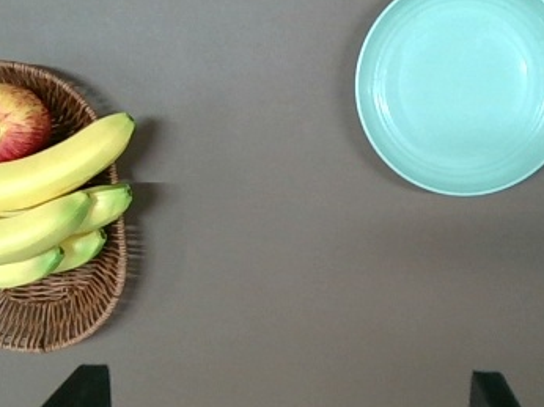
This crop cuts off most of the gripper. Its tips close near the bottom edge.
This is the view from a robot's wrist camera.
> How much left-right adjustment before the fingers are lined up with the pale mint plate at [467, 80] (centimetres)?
right 13.6 cm
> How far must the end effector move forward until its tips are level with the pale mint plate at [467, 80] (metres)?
0.408 m
